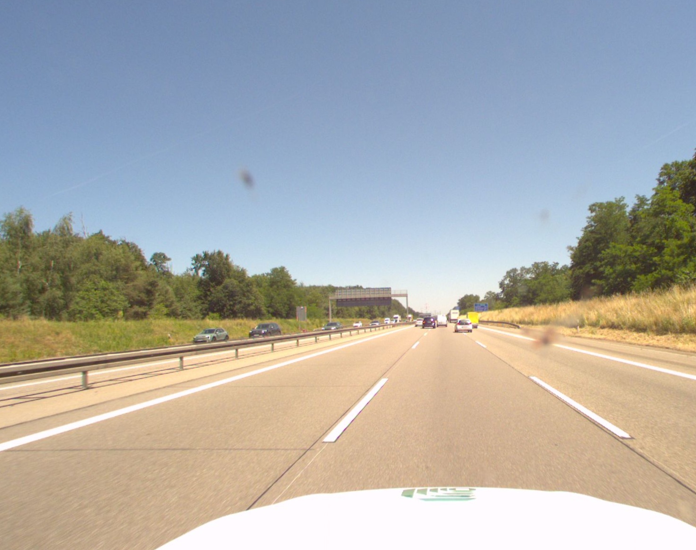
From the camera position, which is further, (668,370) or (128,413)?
(668,370)

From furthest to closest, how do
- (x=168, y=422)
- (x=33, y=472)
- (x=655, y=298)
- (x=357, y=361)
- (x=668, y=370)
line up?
(x=655, y=298), (x=357, y=361), (x=668, y=370), (x=168, y=422), (x=33, y=472)

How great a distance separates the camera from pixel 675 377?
9446 millimetres

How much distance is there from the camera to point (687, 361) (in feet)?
41.7

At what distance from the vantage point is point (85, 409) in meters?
8.78

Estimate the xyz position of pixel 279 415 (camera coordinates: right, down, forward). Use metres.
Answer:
(-1.00, 2.18, 7.34)

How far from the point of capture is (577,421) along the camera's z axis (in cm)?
584

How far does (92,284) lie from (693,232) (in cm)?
7339

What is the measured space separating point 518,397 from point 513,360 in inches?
282

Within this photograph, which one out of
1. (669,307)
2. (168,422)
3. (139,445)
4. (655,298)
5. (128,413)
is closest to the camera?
(139,445)

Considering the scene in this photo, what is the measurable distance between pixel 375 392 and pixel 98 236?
67184mm

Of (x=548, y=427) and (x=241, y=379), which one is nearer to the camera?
(x=548, y=427)

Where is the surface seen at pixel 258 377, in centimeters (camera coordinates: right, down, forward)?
(-217, 266, 1236)

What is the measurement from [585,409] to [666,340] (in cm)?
1819

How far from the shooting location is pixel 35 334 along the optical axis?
37514mm

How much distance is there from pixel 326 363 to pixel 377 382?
525 cm

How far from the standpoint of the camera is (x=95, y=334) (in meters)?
42.7

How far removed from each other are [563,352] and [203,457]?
1606 cm

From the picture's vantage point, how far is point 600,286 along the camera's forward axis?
52698mm

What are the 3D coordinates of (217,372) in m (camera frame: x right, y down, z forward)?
(-3.59, 2.83, 14.02)

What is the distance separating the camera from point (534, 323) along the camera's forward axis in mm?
53930

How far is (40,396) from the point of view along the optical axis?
10.9m

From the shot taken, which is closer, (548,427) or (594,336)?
(548,427)
